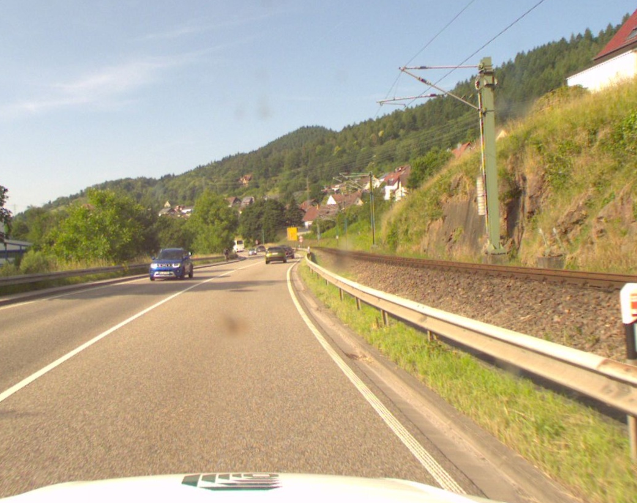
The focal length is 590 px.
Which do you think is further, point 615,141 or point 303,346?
point 615,141

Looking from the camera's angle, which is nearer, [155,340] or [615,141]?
[155,340]

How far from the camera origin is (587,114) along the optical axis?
21.2m

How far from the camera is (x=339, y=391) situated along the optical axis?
626cm

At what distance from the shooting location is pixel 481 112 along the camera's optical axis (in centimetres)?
2414

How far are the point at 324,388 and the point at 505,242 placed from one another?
20.6 meters

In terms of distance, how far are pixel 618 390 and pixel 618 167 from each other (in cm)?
1543

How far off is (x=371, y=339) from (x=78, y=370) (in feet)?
14.2

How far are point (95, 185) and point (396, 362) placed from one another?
3228cm

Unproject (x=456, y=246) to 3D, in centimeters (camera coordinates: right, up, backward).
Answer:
(637, 24, -3056)

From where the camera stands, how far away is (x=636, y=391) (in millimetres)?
4024

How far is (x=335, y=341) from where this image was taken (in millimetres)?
9581

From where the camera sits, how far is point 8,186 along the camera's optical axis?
19.0m

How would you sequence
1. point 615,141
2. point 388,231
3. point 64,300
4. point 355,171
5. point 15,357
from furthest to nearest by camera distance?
1. point 355,171
2. point 388,231
3. point 615,141
4. point 64,300
5. point 15,357

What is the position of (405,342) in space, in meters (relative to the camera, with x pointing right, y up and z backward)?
(1.06, -1.21, -8.24)

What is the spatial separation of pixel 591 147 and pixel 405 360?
1503 cm

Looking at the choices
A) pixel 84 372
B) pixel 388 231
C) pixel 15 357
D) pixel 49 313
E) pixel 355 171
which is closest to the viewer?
pixel 84 372

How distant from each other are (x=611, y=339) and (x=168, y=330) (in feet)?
22.2

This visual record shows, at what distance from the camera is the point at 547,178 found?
22.1 meters

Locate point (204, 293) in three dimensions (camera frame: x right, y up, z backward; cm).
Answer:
(-375, -131, -1837)

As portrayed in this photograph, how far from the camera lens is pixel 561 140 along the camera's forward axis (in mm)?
21994

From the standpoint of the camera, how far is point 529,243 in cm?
2210

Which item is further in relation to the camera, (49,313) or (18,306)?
(18,306)
